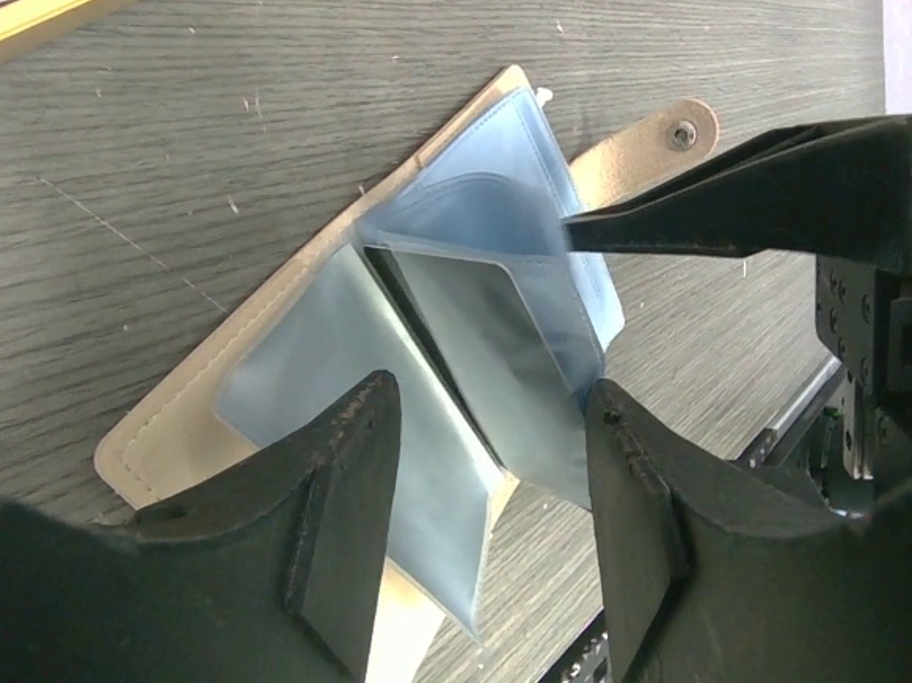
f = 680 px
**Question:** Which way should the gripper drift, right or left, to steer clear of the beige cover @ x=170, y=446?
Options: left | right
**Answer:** right

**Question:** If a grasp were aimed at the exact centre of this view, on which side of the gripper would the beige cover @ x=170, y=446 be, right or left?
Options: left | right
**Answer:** left

